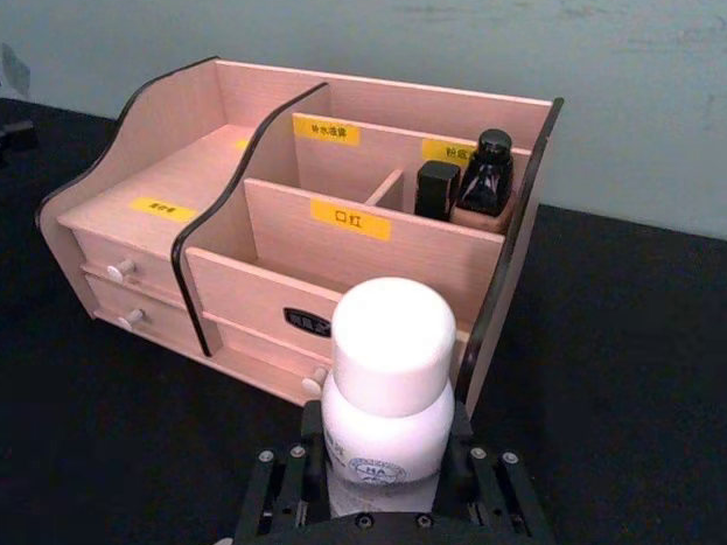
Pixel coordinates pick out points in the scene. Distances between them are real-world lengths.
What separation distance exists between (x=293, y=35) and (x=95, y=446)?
0.407 m

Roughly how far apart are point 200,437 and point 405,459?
0.568 feet

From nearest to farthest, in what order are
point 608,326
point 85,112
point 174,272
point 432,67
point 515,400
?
point 174,272, point 515,400, point 608,326, point 432,67, point 85,112

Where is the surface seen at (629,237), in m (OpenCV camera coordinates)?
(0.235, -0.031, 0.403)

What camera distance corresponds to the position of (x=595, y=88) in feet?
1.236

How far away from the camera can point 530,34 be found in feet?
1.229

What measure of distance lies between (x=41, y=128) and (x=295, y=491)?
0.717 m

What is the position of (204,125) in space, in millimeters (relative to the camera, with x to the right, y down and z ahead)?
(-134, -124, 386)

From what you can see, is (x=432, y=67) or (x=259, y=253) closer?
(x=259, y=253)

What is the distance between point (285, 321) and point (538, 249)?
0.815 feet

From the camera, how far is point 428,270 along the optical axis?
0.254 metres

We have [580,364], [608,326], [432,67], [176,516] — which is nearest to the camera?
[176,516]

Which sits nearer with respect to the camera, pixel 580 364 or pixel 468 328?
pixel 468 328

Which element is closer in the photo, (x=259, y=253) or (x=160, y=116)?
(x=259, y=253)

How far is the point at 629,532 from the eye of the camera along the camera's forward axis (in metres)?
0.218

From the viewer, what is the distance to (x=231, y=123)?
1.332 ft

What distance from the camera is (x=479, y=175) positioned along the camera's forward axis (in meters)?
0.235

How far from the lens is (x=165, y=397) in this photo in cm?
28.2

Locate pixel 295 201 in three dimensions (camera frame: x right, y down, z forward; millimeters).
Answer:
(-40, -42, 269)

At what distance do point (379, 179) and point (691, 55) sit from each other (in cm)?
25.5

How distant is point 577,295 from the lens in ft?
1.141

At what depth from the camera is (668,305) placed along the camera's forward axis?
0.338m

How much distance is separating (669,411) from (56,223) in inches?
15.56
